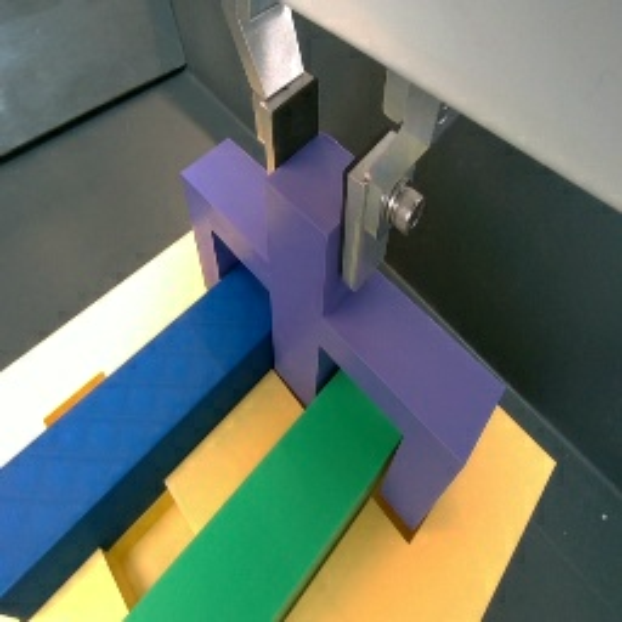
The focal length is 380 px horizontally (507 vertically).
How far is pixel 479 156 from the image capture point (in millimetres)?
248

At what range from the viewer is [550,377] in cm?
25.5

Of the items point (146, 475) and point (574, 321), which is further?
point (574, 321)

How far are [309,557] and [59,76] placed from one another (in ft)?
1.391

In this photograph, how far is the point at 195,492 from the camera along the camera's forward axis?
180 millimetres

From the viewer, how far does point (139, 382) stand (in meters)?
0.174

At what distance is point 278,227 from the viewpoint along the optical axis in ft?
0.469

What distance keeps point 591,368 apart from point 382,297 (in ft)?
0.563

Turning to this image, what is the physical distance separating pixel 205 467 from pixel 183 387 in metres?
0.034

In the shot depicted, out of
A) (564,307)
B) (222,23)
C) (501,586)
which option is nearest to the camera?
(501,586)

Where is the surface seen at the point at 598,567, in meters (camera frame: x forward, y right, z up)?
(0.224, 0.175, -0.115)

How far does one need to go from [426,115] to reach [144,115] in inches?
15.07

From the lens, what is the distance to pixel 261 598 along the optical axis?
139 millimetres

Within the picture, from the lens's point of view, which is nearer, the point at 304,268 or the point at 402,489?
the point at 304,268

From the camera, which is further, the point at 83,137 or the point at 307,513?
the point at 83,137

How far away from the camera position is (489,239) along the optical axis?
0.259m

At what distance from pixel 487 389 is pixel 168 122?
37.6 cm

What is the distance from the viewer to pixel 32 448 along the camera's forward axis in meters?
0.158

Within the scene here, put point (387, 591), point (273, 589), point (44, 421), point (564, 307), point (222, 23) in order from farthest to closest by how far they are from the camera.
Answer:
point (222, 23)
point (564, 307)
point (44, 421)
point (387, 591)
point (273, 589)

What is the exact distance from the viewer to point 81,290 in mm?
296

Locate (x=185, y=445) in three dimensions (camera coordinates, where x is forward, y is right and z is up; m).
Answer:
(0.182, -0.057, -0.049)

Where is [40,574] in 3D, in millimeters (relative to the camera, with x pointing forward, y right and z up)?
(146, -102, -77)

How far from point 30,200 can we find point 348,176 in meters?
0.346
